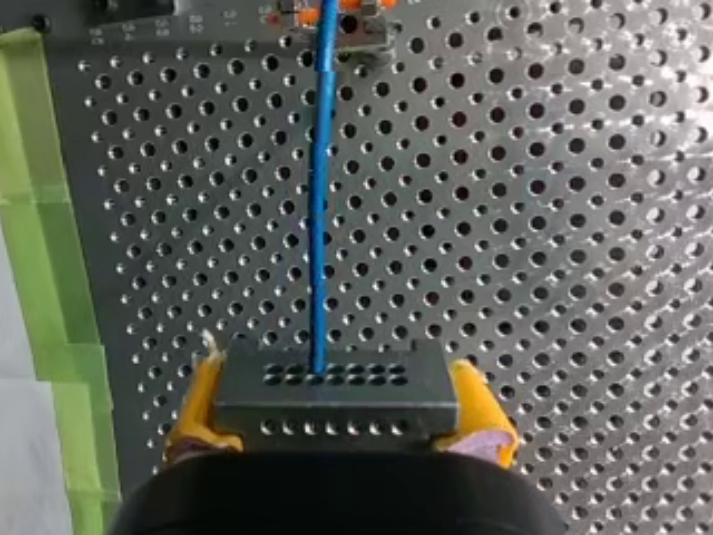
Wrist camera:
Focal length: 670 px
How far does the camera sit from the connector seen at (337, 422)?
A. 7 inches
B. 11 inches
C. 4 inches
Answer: C. 4 inches
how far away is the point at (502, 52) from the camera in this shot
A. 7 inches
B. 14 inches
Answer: B. 14 inches
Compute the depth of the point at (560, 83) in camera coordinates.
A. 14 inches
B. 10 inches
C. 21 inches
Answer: A. 14 inches
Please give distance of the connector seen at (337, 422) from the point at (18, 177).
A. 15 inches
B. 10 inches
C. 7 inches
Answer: A. 15 inches
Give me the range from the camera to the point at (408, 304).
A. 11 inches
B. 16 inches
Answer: B. 16 inches
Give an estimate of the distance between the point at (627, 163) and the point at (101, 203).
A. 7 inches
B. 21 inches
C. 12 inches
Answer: C. 12 inches
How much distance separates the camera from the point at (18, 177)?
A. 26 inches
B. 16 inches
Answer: B. 16 inches
